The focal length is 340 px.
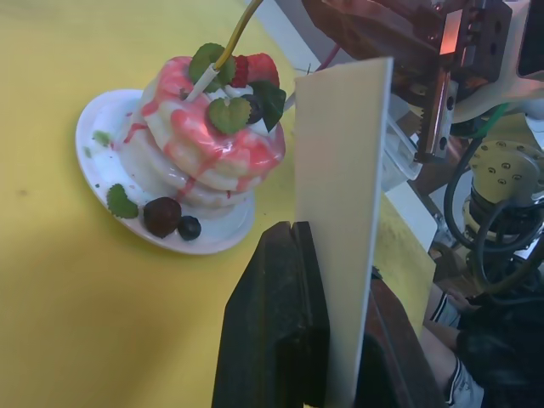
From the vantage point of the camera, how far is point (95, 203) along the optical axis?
17.7 cm

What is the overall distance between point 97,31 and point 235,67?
15.1cm

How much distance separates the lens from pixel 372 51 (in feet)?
0.477

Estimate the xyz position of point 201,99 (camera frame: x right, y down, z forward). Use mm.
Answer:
(-34, -48, 159)

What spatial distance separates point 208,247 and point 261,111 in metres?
0.085

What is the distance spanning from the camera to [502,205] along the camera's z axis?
0.885 ft

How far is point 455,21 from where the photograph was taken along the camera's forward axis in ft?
0.472

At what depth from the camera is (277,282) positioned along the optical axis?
0.065m

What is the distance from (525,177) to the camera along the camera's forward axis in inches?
10.04

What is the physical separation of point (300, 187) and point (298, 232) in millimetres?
14

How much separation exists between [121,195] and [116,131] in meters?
0.041

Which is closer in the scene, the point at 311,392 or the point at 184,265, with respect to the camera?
the point at 311,392

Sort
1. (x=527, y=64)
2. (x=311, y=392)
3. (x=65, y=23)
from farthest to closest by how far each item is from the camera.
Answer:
(x=65, y=23) → (x=527, y=64) → (x=311, y=392)

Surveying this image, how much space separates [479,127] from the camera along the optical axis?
0.188 metres

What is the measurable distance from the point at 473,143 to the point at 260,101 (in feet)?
0.515

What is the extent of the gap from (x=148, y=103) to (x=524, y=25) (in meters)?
0.171

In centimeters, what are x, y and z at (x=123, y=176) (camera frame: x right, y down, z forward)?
(-7.6, -1.2, 17.2)

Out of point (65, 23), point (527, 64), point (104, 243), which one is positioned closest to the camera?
point (527, 64)

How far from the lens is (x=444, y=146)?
15.2 centimetres

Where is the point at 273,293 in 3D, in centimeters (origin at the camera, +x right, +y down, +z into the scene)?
(0.0, 1.8, 6.3)

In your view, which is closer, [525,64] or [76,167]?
[525,64]

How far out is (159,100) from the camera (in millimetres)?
157

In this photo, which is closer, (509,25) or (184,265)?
(509,25)
